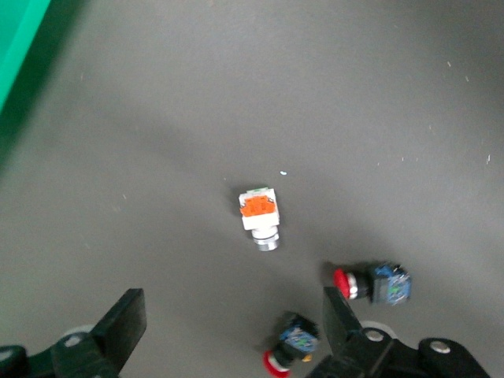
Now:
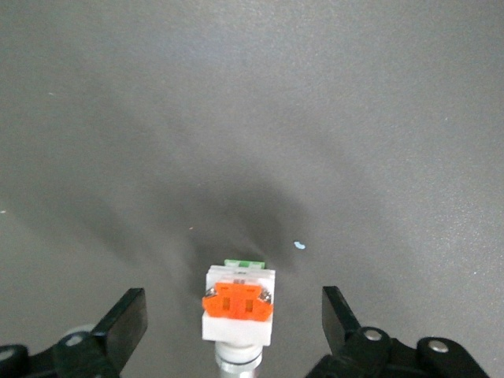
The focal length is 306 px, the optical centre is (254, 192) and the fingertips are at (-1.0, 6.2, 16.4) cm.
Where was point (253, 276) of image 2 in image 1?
[262, 193]
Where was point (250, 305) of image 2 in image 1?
[263, 206]
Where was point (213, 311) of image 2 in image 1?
[246, 214]
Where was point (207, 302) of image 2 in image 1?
[242, 210]
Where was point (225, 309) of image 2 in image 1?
[252, 211]
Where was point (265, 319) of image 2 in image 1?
[273, 210]
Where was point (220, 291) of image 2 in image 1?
[247, 203]
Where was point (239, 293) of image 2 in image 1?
[257, 201]
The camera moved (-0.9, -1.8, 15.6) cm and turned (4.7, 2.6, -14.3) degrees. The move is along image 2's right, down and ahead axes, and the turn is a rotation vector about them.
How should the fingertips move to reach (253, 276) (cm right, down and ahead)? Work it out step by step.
Match in image 1: (262, 193)
Lens distortion: small
With the camera's turn undone = (262, 193) rotated by (-4.7, -2.6, 14.3) degrees = (245, 218)
Disparity in y = 218 - 276 = -58 px
Pixels from centre = 218 - 192 = 26 px
Depth = (focal length * move down - pixels from centre * move ahead) / disparity = (306 * (-1.8) - 26 * 15.6) / (-58) = (-550.8 - 405.6) / (-58) = -956.4 / (-58) = 16.5 cm
Right of the camera = (x - centre x) * depth / focal length = (253 - 254) * 16.5 / 306 = -0.1 cm
Down from the camera = (y - centre y) * depth / focal length = (276 - 192) * 16.5 / 306 = 4.5 cm
From the fingertips = (right, down, depth) - fingertips = (-0.1, 4.5, 16.5) - (-1.0, 6.2, 16.4) = (0.9, -1.7, 0.1) cm
Is that point where the fingertips would close? maybe
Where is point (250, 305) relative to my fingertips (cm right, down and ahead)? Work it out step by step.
Match in image 1: (263, 206)
Lens distortion: small
With the camera's turn undone = (263, 206) rotated by (-4.7, -2.6, 14.3) degrees = (242, 231)
Disparity in y = 231 - 305 = -74 px
Pixels from centre = 231 - 192 = 39 px
Depth = (focal length * move down - pixels from centre * move ahead) / disparity = (306 * (-1.8) - 39 * 15.6) / (-74) = (-550.8 - 608.4) / (-74) = -1159.2 / (-74) = 15.7 cm
Right of the camera = (x - centre x) * depth / focal length = (250 - 254) * 15.7 / 306 = -0.2 cm
Down from the camera = (y - centre y) * depth / focal length = (305 - 192) * 15.7 / 306 = 5.8 cm
From the fingertips = (right, down, depth) - fingertips = (-0.2, 5.8, 15.7) - (-1.0, 6.2, 16.4) = (0.8, -0.4, -0.7) cm
Is that point where the fingertips would close? yes
